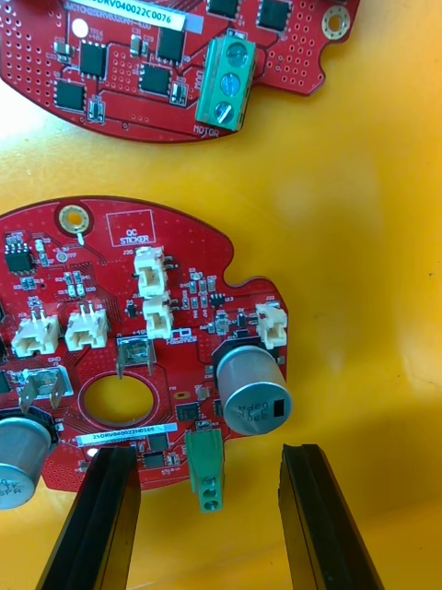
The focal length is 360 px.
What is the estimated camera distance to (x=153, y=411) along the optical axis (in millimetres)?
101

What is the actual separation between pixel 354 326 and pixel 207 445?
0.181ft

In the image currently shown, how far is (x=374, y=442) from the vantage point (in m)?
0.121

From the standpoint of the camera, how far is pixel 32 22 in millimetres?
73

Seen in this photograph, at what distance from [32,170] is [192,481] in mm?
93

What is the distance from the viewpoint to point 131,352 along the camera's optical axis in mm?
91

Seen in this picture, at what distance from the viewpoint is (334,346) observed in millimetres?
109

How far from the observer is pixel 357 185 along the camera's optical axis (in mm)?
95

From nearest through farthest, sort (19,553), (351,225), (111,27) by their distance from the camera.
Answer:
1. (111,27)
2. (351,225)
3. (19,553)

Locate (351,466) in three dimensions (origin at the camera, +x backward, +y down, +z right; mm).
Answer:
(-123, 62, 48)

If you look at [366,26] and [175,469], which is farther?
[175,469]

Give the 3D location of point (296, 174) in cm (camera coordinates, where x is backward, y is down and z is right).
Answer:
(-9.2, -2.8, 2.1)

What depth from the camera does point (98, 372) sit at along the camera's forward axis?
0.093 m

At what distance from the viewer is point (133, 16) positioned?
0.074m

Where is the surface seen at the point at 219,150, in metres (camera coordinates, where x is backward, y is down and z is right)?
(-0.088, -0.033, 0.002)

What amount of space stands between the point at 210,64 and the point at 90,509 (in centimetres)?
9.8

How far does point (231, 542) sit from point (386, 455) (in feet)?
0.205

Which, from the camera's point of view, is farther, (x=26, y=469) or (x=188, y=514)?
(x=188, y=514)

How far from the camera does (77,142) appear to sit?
0.277 feet

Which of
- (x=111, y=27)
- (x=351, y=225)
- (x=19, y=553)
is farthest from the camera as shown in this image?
(x=19, y=553)

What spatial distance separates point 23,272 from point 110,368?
3.2cm

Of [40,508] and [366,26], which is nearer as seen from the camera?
[366,26]

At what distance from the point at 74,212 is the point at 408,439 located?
126mm
